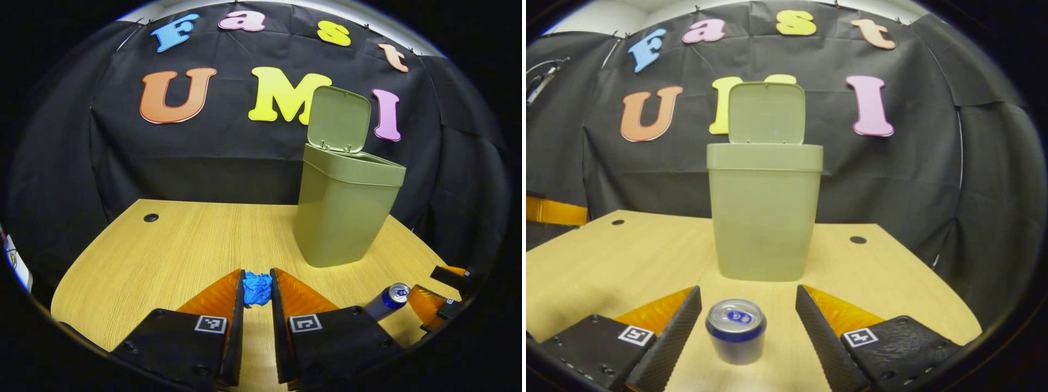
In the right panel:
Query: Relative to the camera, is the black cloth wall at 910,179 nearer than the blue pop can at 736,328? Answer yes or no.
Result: no
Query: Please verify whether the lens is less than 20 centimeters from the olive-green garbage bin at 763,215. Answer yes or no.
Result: no
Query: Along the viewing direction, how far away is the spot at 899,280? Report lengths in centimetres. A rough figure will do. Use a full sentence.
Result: From where the picture was taken, the spot at 899,280 is about 36 centimeters away.
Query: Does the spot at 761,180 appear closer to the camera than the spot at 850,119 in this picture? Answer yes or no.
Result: yes
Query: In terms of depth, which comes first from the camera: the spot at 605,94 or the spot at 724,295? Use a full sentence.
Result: Weighing the spot at 605,94 against the spot at 724,295 for camera distance, the nearer is the spot at 724,295.
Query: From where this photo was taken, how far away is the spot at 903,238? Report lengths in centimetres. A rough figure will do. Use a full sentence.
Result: The spot at 903,238 sits 74 centimeters from the camera.
